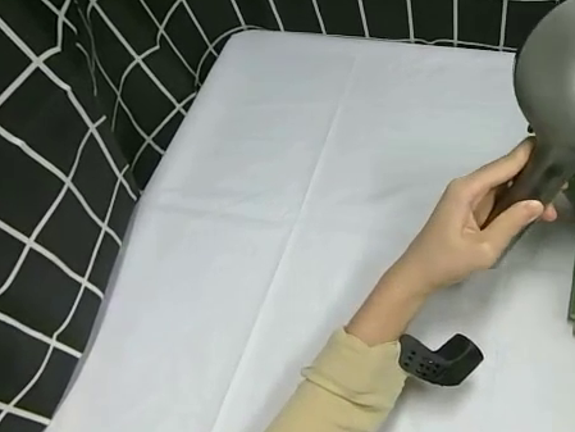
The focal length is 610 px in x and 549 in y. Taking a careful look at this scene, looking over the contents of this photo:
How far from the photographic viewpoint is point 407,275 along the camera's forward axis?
409 millimetres

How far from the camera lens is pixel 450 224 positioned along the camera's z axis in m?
0.396

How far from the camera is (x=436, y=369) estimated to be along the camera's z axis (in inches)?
16.35

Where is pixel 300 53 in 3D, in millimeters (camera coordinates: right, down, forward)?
(14, -207, 694)

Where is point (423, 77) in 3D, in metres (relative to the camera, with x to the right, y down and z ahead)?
(0.147, -0.167, 0.639)

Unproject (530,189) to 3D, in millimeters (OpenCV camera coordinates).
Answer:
(165, -18, 396)

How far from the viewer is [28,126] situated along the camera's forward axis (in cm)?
42.8

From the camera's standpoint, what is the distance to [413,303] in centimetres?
41.0

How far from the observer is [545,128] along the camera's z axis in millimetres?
365

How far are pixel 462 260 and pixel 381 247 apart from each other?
16.3 cm

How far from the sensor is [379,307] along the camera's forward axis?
0.416 m

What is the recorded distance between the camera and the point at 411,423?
1.552ft

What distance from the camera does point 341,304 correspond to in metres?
0.531
